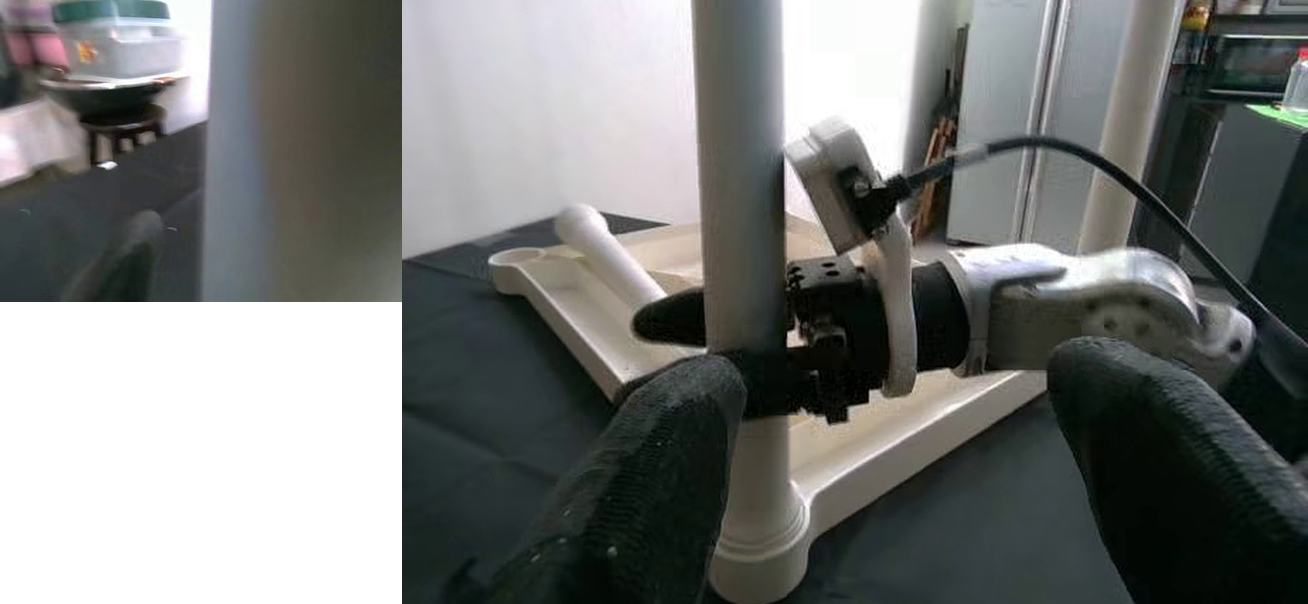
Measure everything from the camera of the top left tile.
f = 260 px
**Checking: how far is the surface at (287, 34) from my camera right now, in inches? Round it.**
9 inches.

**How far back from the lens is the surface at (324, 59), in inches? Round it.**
8 inches.

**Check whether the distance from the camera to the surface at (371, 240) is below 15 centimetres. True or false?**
False.

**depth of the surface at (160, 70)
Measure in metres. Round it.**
0.74 metres.

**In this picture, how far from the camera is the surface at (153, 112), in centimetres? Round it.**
81 centimetres.

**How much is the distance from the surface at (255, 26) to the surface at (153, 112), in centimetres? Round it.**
60 centimetres.

